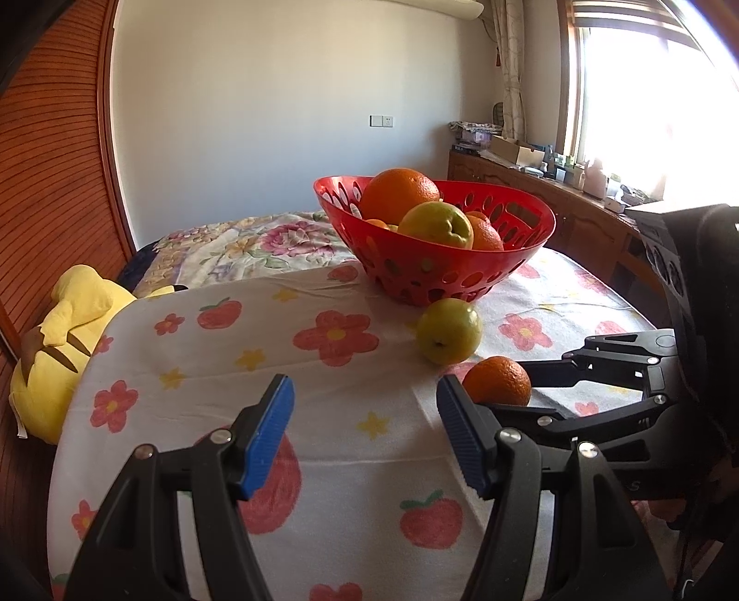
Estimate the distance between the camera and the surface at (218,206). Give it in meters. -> 1.73 metres.
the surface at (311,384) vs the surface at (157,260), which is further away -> The surface at (157,260).
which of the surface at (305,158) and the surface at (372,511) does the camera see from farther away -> The surface at (305,158).
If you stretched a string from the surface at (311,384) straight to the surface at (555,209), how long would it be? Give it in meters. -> 1.56 metres.
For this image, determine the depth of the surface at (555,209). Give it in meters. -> 1.20 metres.
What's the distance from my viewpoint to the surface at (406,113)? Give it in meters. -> 1.71 metres.
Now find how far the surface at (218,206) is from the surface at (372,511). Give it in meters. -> 2.09 metres.
